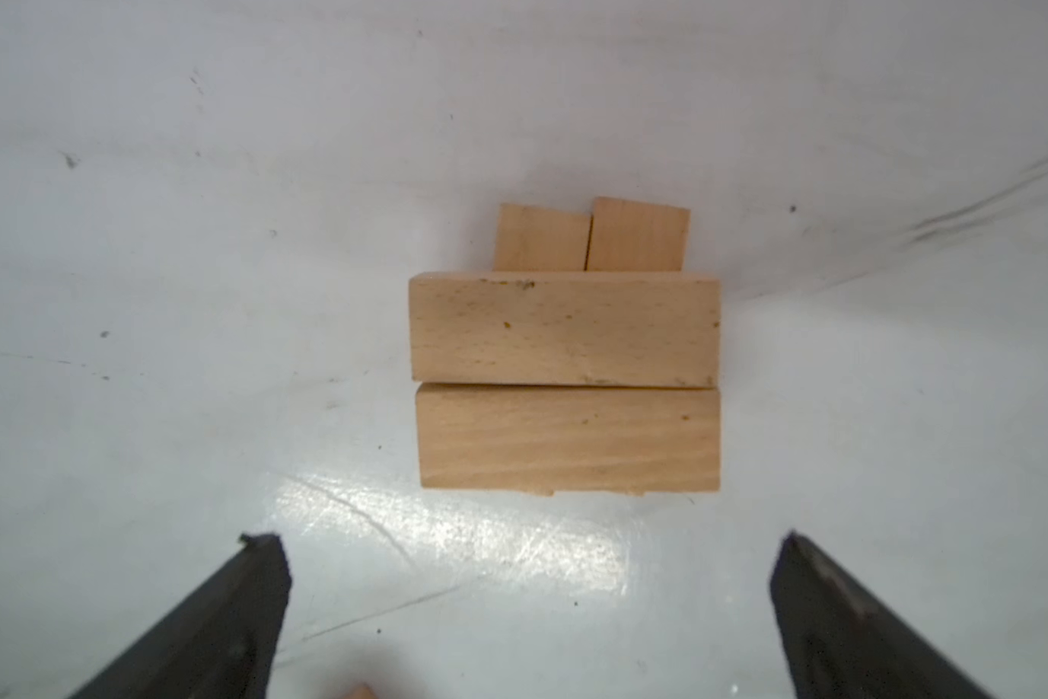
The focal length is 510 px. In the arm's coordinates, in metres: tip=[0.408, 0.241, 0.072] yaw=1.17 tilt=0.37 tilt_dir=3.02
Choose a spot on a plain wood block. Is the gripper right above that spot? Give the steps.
Plain wood block: at (638, 231)
Spot straight below the gripper: (537, 473)
Error right in the image ~ 0.025 m
Error up in the image ~ 0.056 m
Image right, in the arm's axes = (cos(yaw), sin(yaw)) = (cos(1.17), sin(1.17)) = (0.390, 0.921)
Image up, in the arm's axes = (-sin(yaw), cos(yaw)) = (-0.921, 0.390)
Move = error right * image right + error up * image up = 0.025 * (0.390, 0.921) + 0.056 * (-0.921, 0.390) = (-0.042, 0.045) m
Target = tip + move = (0.408, 0.241) + (-0.042, 0.045) = (0.366, 0.286) m
Length of the move = sqrt((-0.042)**2 + 0.045**2) = 0.062 m
Lined up (within 0.02 m)? 0.062 >= 0.02, so no
